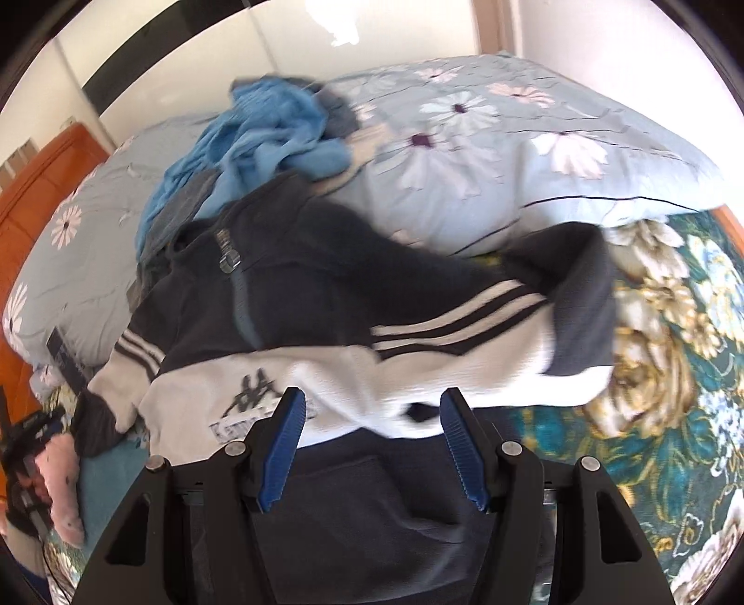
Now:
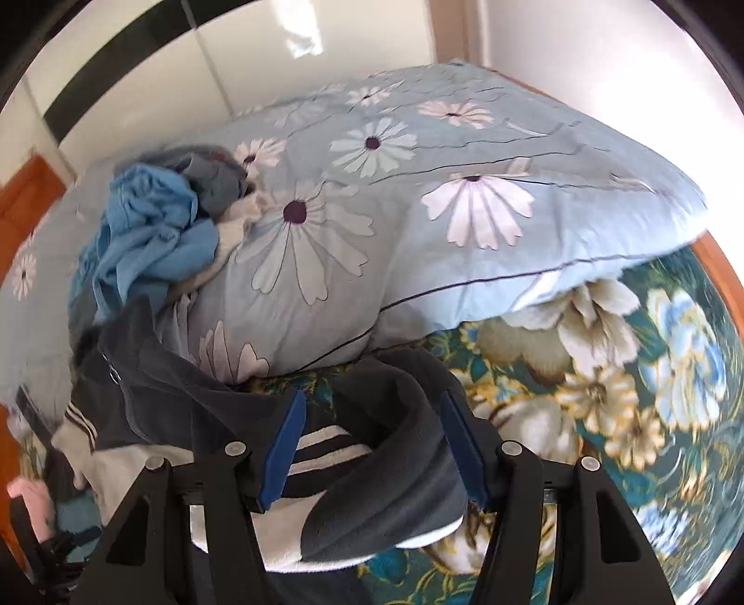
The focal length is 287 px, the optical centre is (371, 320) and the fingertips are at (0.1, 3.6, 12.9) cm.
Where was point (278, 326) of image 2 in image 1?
[434, 214]
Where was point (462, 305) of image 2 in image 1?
[573, 212]
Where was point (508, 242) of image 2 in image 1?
[596, 176]
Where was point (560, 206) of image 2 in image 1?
[624, 159]
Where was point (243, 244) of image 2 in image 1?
[375, 161]
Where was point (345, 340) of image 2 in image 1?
[495, 229]
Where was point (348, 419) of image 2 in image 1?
[521, 275]
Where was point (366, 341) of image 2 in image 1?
[510, 231]
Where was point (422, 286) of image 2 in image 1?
[548, 194]
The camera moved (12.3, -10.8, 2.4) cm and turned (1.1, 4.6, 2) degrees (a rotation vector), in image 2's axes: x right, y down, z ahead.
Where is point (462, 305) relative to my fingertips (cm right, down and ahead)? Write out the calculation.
In image 1: (573, 212)
Lens distortion: too large to triangulate
Estimated depth ~ 24.0 cm
Right of the camera ~ 7.9 cm
Down from the camera ~ -1.3 cm
From the fingertips = (right, down, depth) - fingertips = (7.9, -1.3, 24.0) - (0.1, 3.6, 12.9) = (7.8, -4.9, 11.1) cm
Between the fingers? no
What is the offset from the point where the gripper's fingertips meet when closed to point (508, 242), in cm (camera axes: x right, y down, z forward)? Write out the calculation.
In image 1: (596, 176)
Lens distortion: too large to triangulate
Estimated depth ~ 23.1 cm
Right of the camera ~ 12.3 cm
Down from the camera ~ -7.1 cm
From the fingertips = (right, down, depth) - fingertips = (12.3, -7.1, 23.1) - (0.1, 3.6, 12.9) = (12.2, -10.7, 10.2) cm
Between the fingers? no
